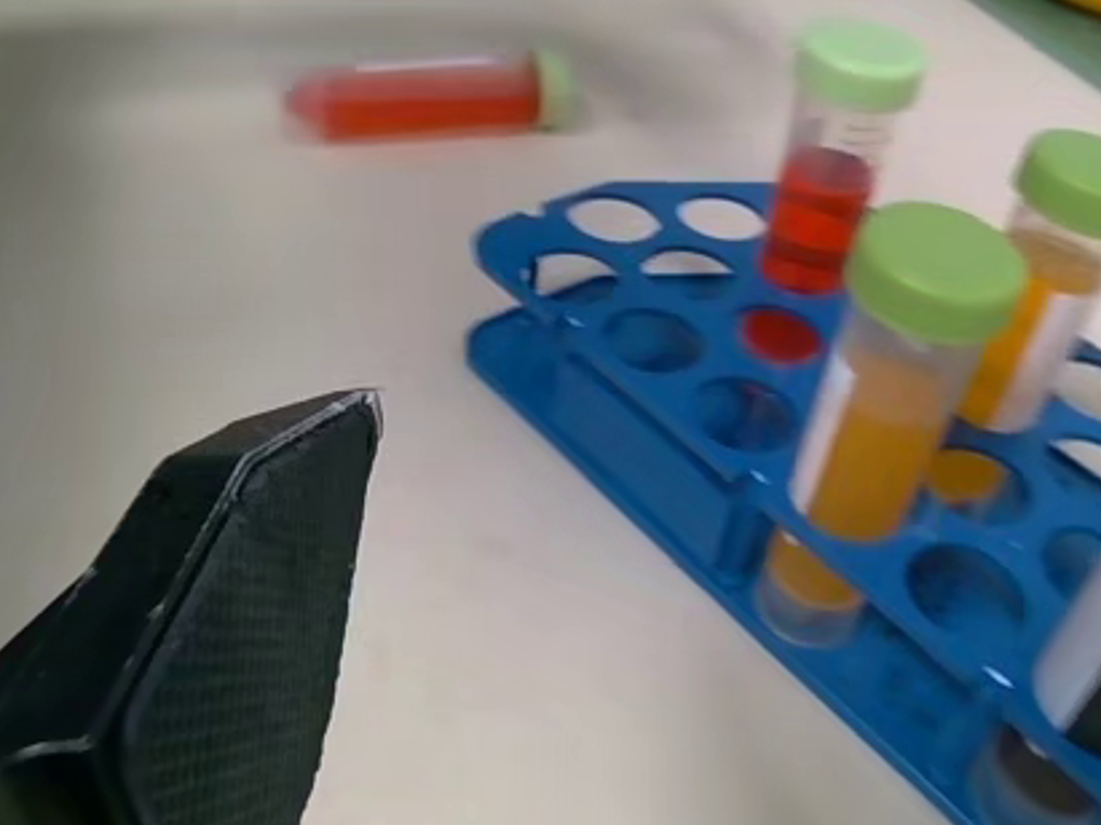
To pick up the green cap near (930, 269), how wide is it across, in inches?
1.2
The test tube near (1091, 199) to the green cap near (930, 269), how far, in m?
0.062
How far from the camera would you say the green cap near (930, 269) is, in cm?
19.5
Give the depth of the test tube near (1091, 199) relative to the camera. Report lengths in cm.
23.3
